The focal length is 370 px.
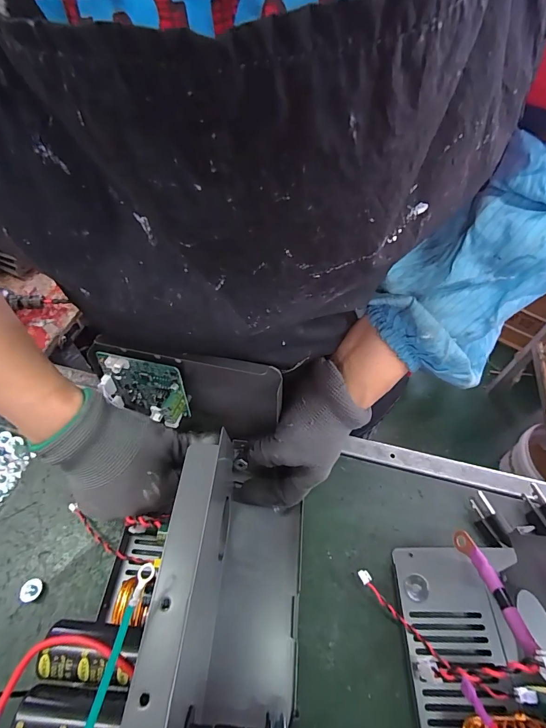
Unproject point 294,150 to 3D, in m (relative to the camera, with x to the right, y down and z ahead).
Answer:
(0.005, -0.045, 0.076)

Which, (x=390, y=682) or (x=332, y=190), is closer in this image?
(x=332, y=190)

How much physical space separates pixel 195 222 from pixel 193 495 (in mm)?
169

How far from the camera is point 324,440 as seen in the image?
27.6 cm

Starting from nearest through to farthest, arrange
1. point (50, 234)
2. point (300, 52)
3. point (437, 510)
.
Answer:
point (300, 52)
point (50, 234)
point (437, 510)

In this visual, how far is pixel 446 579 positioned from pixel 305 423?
0.630 ft

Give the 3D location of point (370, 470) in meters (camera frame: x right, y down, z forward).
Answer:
(0.099, 0.108, 0.379)

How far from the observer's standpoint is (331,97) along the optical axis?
0.07 m

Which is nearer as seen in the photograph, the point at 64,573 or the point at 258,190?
the point at 258,190

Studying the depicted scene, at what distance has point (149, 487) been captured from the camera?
10.97 inches

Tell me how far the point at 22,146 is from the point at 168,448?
22.5 centimetres

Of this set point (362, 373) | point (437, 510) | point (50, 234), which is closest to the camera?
point (50, 234)

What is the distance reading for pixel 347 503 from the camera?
36.0 centimetres

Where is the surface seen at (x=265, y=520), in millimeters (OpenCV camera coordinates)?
(-7, 144, 346)

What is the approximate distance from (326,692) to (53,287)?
574mm

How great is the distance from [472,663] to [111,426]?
1.084 ft

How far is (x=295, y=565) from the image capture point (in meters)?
0.33

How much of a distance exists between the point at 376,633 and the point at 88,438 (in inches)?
10.73

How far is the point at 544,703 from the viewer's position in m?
0.24

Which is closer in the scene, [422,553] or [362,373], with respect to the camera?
[362,373]

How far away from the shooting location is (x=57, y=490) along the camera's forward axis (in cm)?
36.3

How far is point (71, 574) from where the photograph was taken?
1.058ft

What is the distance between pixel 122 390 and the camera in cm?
31.4
